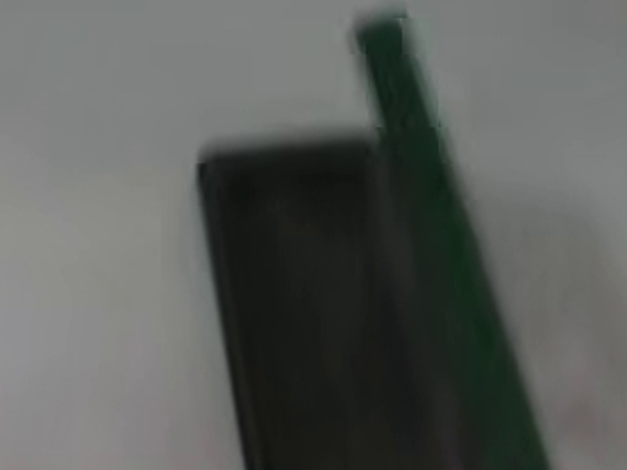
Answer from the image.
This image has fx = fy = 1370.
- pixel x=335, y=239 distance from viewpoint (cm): 44.7
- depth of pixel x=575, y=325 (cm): 43.9
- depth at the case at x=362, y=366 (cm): 42.6
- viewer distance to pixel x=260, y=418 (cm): 41.5
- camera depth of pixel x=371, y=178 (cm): 46.0
